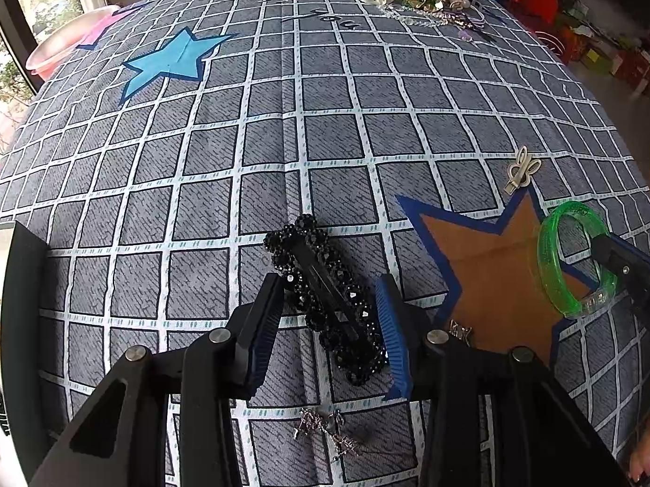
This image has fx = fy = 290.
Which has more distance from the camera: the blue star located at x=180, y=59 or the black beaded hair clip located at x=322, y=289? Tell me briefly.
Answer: the blue star
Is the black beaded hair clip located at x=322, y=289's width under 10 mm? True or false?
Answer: false
